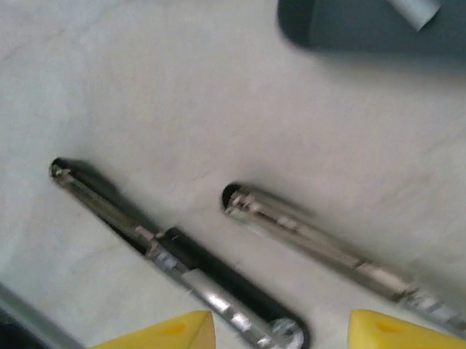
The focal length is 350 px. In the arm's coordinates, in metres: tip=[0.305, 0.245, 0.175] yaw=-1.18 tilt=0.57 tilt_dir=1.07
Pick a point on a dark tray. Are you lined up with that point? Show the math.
Dark tray: pixel (343, 16)
Spot straight below the gripper: (367, 239)
Error right in the picture ≈ -0.014 m
Error up in the picture ≈ 0.154 m
Picture right, in the arm's axes = (cos(yaw), sin(yaw)) = (cos(-1.18), sin(-1.18)) = (0.381, -0.925)
Picture up, in the arm's axes = (-sin(yaw), cos(yaw)) = (0.925, 0.381)
Move = error right · picture right + error up · picture up = -0.014 · (0.381, -0.925) + 0.154 · (0.925, 0.381) = (0.137, 0.072) m
New position = tip + move = (0.305, 0.245) + (0.137, 0.072) = (0.442, 0.317) m
Distance to move = √(0.137² + 0.072²) = 0.155 m
Lined up (within 0.02 m)? 0.155 ≥ 0.02, so no
